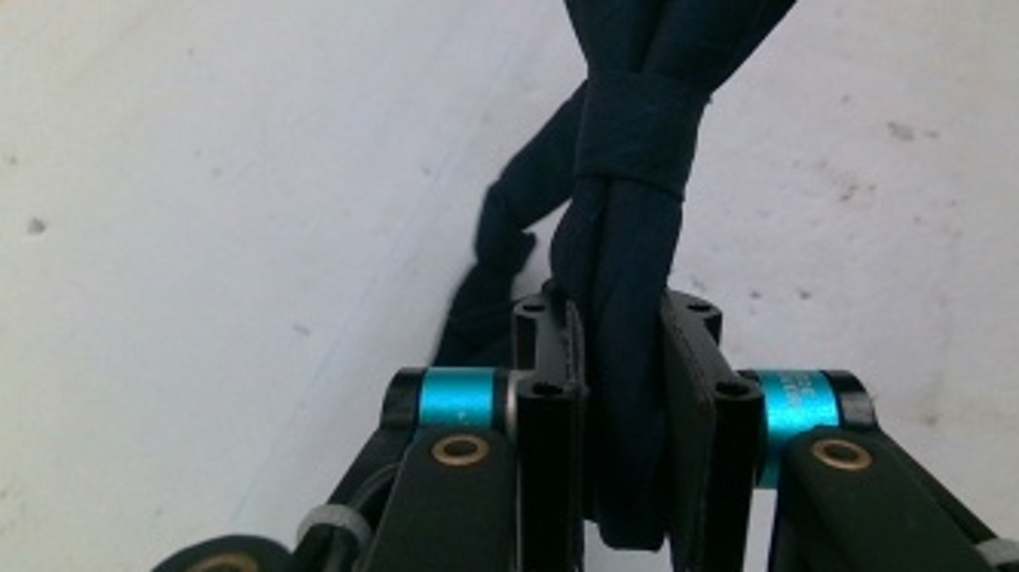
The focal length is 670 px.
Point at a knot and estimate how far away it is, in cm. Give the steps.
Location: (644, 108)
Edge pixels: (583, 118), (696, 143)
Apparent size = sqrt((696 - 583)**2 + (143 - 118)**2) = 116 px
Physical size ~ 1.5 cm
Distance = focal length * physical size / apparent size = 670 * 1.5 / 116 = 8.7 cm
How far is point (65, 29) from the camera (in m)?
0.256
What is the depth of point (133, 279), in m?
0.205
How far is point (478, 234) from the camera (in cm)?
20.2
